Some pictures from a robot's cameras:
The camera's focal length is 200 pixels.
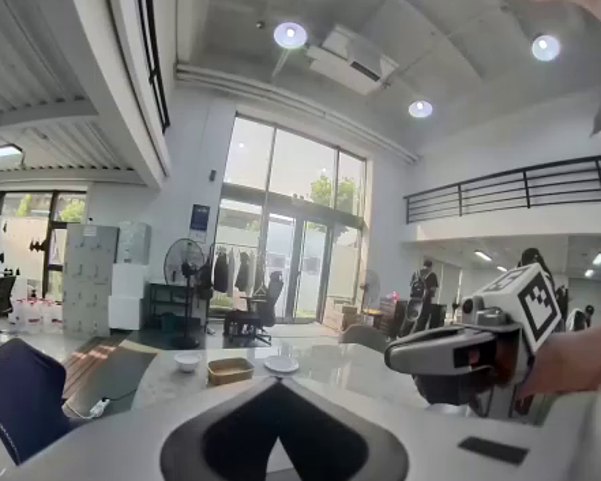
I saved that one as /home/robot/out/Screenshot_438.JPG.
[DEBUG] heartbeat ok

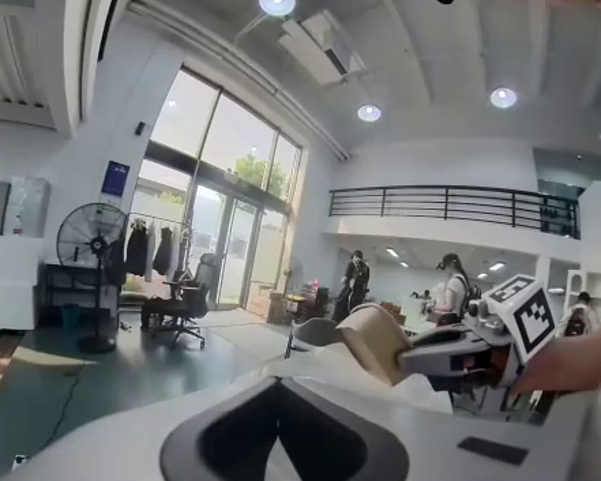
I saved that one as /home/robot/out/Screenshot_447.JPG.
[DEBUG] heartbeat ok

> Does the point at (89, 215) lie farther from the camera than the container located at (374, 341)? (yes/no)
yes
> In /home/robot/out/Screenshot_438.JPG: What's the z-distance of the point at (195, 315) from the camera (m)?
Around 3.09 m.
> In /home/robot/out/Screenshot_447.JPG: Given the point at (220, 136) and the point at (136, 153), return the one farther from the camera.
Looks like the point at (220, 136).
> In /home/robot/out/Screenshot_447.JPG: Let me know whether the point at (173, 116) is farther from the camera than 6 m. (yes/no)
no
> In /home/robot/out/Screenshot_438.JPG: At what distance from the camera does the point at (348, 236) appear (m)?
The point at (348, 236) sits about 5.00 m away.
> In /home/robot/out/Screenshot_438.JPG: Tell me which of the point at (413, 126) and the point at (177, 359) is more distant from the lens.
the point at (413, 126)
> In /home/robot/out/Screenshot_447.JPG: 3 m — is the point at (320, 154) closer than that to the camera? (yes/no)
no
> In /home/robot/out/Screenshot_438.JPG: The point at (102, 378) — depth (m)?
Roughly 1.05 m.
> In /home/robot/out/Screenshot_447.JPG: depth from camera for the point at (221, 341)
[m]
I'd say 2.37 m.
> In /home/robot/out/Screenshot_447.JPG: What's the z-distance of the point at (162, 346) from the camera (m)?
Approximately 1.77 m.
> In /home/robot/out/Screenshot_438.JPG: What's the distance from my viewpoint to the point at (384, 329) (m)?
4.08 m.
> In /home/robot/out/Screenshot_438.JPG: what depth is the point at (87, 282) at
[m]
Somewhere near 2.08 m.
